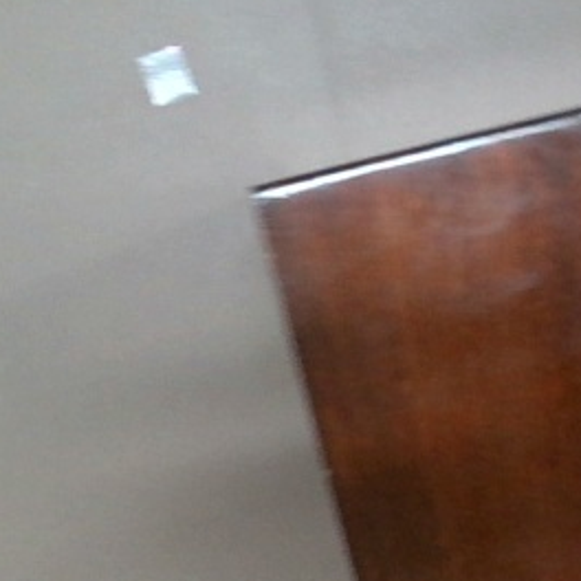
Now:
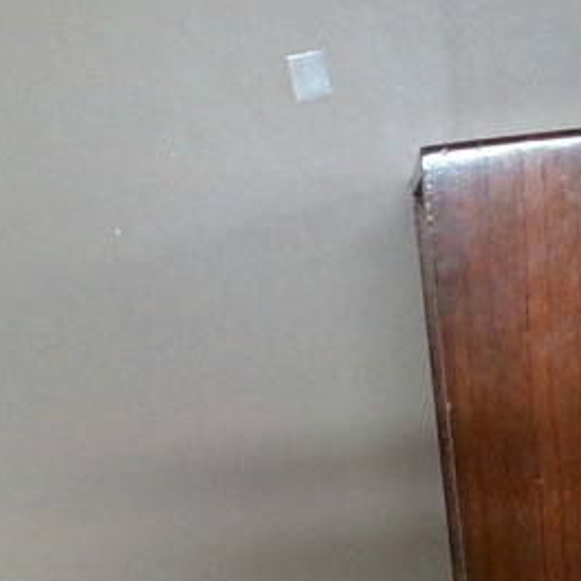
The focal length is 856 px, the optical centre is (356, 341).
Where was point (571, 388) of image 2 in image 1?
[460, 437]
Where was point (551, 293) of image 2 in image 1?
[424, 336]
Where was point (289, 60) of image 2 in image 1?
[144, 61]
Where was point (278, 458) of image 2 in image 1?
[198, 492]
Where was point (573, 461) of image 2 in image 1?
[473, 514]
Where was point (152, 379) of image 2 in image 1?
[51, 426]
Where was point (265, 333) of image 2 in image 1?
[163, 363]
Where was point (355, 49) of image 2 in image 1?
[214, 40]
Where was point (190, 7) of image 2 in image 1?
[23, 15]
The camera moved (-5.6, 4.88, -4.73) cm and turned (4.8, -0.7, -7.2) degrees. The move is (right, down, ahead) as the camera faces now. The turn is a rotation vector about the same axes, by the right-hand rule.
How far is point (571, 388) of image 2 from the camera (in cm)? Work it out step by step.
Match in image 1: (460, 437)
Lens distortion: small
Without the rotation = (460, 437) rotated by (-4.8, 0.7, 7.2) degrees = (455, 524)
Disparity in y = 524 − 388 = 136 px
Pixels from centre = 524 − 341 = 183 px
Depth = (focal length × move down − pixels from centre × move ahead) / disparity = (856 × 4.88 − 183 × (-4.73)) / 136 = (4177.28 − (-865.59)) / 136 = 5042.87 / 136 = 37.1 cm
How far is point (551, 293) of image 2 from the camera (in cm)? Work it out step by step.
Match in image 1: (424, 336)
Lens distortion: small
Without the rotation = (424, 336) rotated by (-4.8, 0.7, 7.2) degrees = (430, 417)
Disparity in y = 417 − 293 = 124 px
Pixels from centre = 417 − 341 = 76 px
Depth = (focal length × move down − pixels from centre × move ahead) / disparity = (856 × 4.88 − 76 × (-4.73)) / 124 = (4177.28 − (-359.48)) / 124 = 4536.76 / 124 = 36.6 cm
